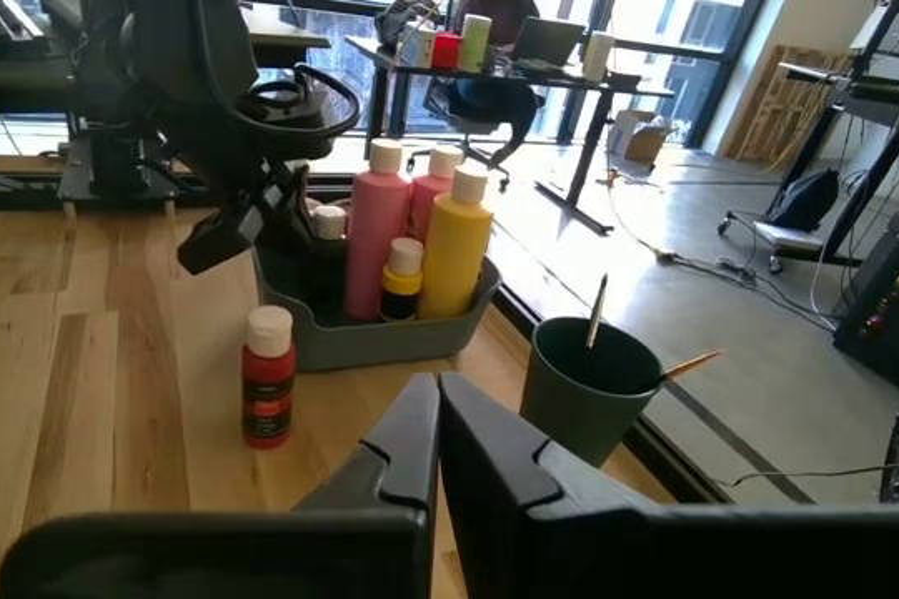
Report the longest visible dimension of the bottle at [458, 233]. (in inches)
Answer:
approximately 5.1 in
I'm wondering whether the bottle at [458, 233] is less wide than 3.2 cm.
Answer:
no
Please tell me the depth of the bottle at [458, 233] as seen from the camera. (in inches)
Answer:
approximately 16.7 in
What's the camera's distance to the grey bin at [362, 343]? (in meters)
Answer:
approximately 0.435 m
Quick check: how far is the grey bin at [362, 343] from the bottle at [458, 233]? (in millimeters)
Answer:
approximately 116 mm
